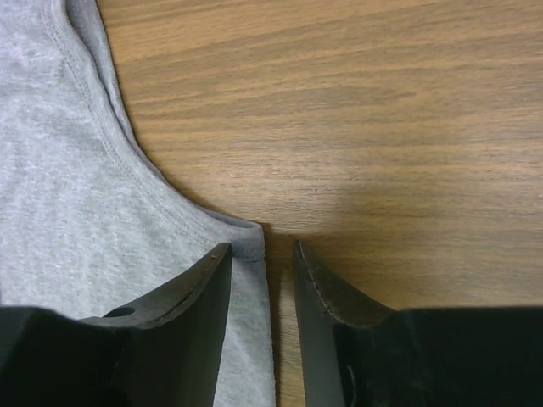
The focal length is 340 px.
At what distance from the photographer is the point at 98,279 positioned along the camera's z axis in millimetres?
200

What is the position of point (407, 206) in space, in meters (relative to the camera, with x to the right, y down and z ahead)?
(0.053, 0.000, 0.131)

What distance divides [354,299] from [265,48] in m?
0.11

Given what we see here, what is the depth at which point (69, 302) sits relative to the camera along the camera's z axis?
21.3 cm

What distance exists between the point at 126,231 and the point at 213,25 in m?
0.12

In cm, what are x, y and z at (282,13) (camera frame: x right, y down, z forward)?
(0.4, -8.1, 14.1)

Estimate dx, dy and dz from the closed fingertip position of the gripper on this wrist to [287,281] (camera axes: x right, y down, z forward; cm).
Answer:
(1.2, 1.5, 0.5)

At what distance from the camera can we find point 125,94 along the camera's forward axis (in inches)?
7.02

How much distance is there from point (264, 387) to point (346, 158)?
0.12 meters

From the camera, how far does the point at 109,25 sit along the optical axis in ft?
0.58

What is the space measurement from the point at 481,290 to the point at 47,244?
240 mm

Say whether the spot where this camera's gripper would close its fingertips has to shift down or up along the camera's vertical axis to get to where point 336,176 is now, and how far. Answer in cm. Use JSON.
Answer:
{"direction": "up", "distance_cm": 3.1}

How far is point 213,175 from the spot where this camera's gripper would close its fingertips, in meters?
0.04

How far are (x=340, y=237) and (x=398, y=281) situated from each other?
2.9 cm

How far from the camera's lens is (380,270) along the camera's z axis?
0.14 metres

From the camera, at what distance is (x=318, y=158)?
0.14 meters

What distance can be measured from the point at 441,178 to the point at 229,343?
12.5 cm

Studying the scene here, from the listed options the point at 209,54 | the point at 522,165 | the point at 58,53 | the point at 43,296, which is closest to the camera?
the point at 522,165

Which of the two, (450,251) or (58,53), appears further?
(58,53)

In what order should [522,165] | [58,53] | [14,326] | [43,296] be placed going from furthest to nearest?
[43,296], [58,53], [522,165], [14,326]

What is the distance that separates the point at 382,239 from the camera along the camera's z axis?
0.447 feet

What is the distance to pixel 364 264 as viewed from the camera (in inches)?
5.52

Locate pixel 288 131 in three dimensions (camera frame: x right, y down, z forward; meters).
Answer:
(0.006, -0.032, 0.146)

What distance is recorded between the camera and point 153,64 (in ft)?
0.55

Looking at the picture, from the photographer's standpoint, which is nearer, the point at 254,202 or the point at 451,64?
the point at 451,64

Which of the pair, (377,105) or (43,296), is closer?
(377,105)

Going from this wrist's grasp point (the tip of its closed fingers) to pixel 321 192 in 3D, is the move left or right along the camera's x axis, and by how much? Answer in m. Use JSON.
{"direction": "right", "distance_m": 0.026}
